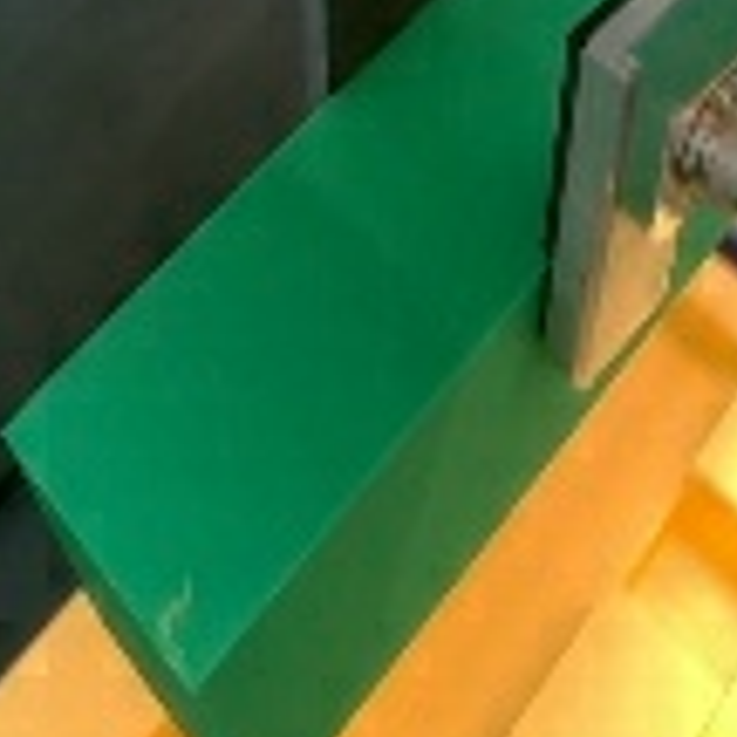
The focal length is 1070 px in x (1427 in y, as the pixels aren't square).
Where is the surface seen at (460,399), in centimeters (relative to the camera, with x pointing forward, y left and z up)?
(13.0, -1.1, -0.3)

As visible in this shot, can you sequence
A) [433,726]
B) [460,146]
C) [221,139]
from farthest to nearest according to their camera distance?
1. [221,139]
2. [433,726]
3. [460,146]

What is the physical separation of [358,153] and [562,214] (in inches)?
1.32

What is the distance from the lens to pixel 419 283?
13.2 cm

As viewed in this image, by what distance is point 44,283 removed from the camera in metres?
0.345

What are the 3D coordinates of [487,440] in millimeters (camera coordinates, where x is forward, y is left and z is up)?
(143, -16, -7)

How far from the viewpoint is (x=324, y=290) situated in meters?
0.132

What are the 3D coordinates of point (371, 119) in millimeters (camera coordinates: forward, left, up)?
(145, -1, 25)

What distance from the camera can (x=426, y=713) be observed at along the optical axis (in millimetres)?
261

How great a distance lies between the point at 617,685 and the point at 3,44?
233mm

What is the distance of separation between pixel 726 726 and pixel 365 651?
0.460ft

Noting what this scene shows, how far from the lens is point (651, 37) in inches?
4.15

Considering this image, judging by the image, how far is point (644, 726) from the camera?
0.803 ft

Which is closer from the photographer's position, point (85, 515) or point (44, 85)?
point (85, 515)

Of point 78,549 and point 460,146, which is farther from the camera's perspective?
point 460,146

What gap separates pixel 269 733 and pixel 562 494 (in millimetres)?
162

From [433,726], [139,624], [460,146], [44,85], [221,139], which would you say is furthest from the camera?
[221,139]

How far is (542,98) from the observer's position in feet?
0.476

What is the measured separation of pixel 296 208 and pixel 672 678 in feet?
0.508

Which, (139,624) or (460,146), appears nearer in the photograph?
(139,624)

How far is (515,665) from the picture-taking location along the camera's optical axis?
0.264 metres

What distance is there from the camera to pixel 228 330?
129 millimetres

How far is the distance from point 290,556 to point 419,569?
3.4cm
